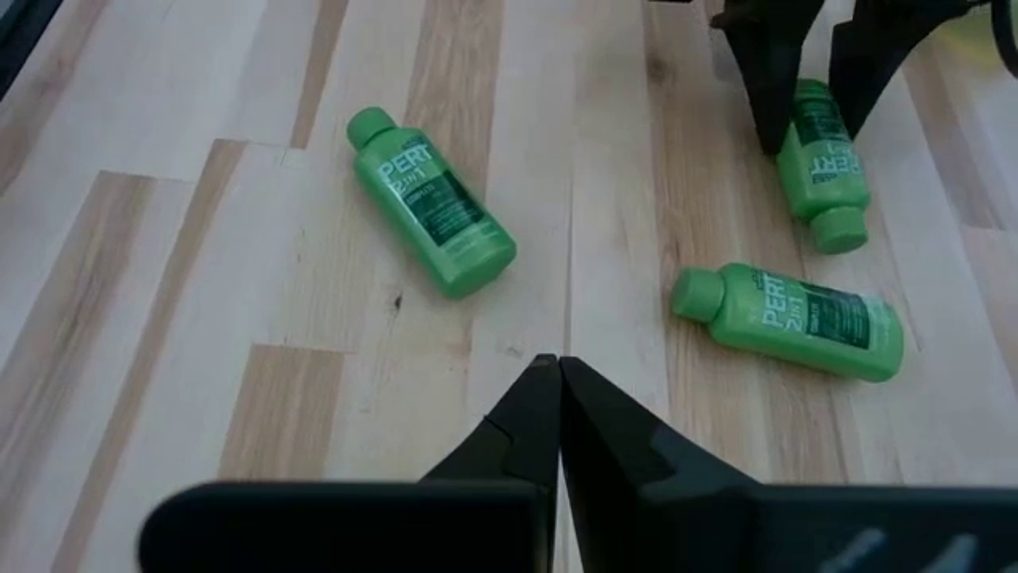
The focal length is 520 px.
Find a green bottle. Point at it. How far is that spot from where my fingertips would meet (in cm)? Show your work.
Where the fingertips would meet: at (557, 378), depth ≈ 10.9 cm
Green bottle: at (465, 245), depth ≈ 21.6 cm
Ahead = object depth - fingertip depth = 21.6 - 10.9 = 10.7 cm
Right of the fingertips ≈ -2.8 cm
Down from the fingertips ≈ -3.7 cm
Straight-line distance = √(ahead² + right² + down²) = √(10.7² + (-2.8)² + (-3.7)²) = 11.7 cm
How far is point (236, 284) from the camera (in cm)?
22.4
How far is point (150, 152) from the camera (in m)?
0.245
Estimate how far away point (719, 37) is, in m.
0.334
